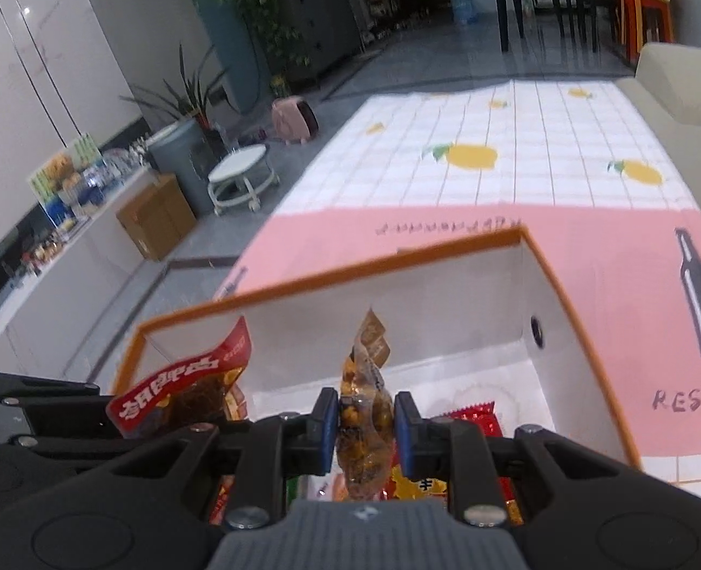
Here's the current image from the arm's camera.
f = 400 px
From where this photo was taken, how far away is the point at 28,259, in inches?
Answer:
I'd estimate 48.6 in.
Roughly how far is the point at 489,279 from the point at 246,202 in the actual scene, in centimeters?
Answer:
It's about 146.8 cm.
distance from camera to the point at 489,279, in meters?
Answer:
It's 0.256 m away.
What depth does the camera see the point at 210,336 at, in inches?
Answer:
Maybe 11.3 in.
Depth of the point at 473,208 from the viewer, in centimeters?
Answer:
The point at 473,208 sits about 45.0 cm away.
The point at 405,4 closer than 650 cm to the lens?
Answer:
yep
